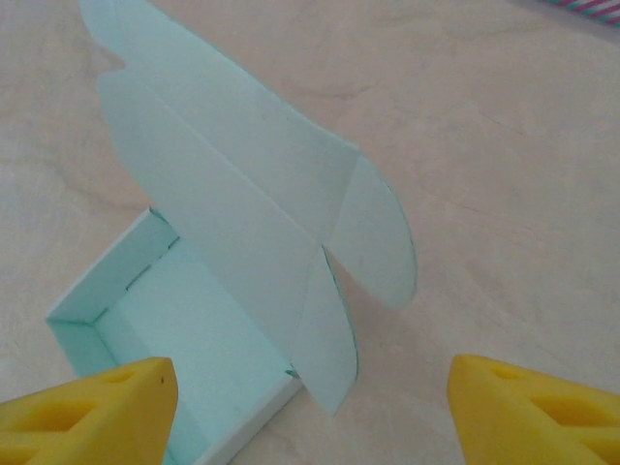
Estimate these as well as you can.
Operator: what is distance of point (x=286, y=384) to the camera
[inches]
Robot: Around 8.2 inches.
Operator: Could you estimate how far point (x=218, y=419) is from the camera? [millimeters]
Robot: It's about 241 millimeters away.
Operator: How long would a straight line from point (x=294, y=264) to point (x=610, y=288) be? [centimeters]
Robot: Approximately 18.6 centimeters.
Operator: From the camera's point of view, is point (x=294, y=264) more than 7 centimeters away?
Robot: yes
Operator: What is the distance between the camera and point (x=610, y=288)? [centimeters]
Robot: About 20.9 centimeters from the camera.
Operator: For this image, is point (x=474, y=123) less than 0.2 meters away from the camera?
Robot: no
